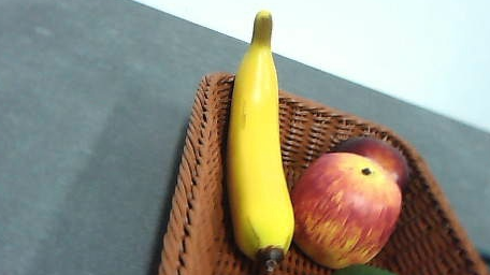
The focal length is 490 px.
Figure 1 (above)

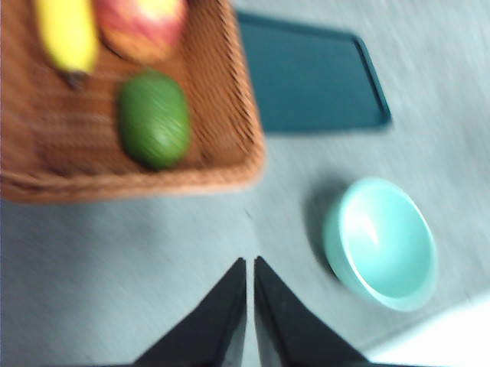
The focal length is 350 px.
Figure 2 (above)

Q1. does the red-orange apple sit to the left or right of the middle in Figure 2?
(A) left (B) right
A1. A

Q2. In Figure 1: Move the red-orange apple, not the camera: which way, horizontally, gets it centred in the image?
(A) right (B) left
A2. B

